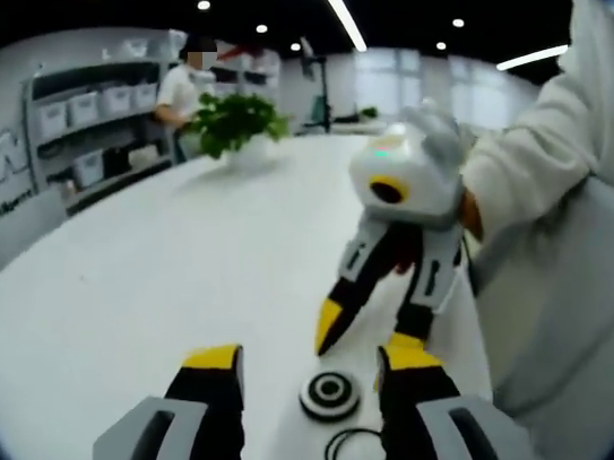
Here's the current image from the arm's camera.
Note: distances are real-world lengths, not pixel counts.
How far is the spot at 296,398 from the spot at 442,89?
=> About 5.335 meters, straight-line.
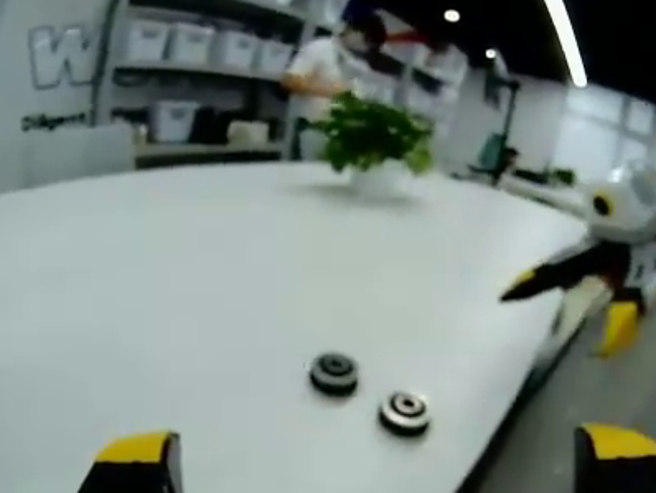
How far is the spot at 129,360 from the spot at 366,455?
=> About 0.225 meters, straight-line.
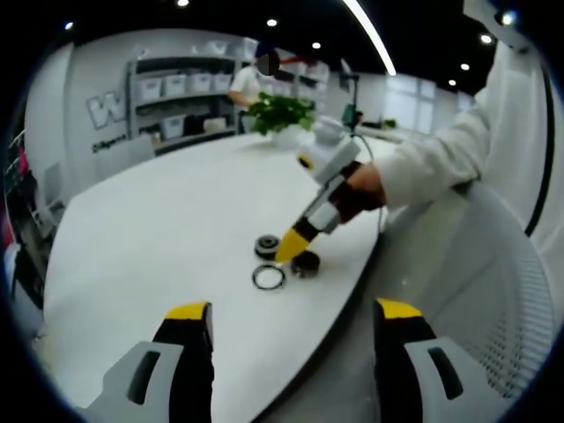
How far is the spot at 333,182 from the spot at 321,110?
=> About 4.491 meters, straight-line.
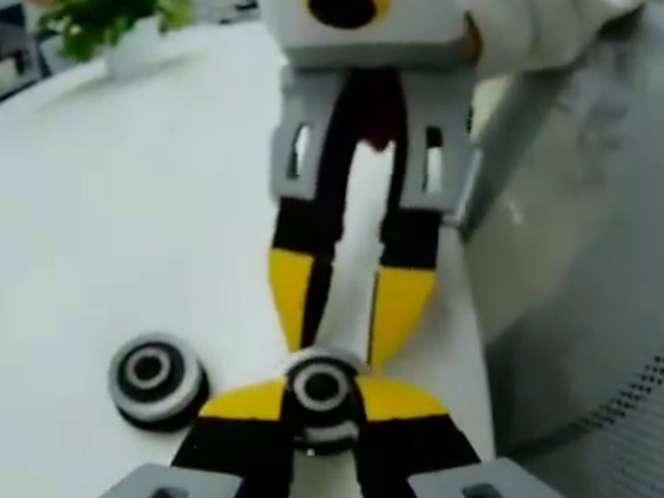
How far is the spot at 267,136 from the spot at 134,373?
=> About 0.282 meters, straight-line.
